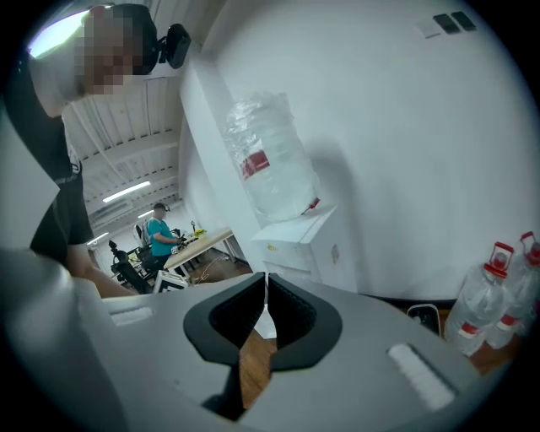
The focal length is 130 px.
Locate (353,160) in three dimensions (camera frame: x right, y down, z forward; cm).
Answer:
(37.0, -24.0, 48.6)

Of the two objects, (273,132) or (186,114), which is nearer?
(273,132)

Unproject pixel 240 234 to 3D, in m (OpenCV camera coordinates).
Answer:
(-0.261, 0.171, 1.084)

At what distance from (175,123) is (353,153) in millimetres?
3159

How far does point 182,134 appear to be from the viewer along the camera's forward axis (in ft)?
6.014

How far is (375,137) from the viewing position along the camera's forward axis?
38.2 centimetres

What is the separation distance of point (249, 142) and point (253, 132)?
0.032 metres

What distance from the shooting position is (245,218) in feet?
2.934

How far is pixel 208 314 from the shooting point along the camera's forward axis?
52 mm

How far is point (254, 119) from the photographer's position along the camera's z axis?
32.2 centimetres

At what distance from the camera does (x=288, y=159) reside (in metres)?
0.356

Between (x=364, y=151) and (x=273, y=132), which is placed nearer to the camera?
(x=273, y=132)

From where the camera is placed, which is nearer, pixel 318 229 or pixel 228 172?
pixel 318 229

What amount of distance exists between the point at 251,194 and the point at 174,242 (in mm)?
2221

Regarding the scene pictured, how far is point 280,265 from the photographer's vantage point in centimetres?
45.9

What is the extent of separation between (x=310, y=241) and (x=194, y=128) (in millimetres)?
1375

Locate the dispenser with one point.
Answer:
(299, 245)

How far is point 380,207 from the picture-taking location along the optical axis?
0.474 meters
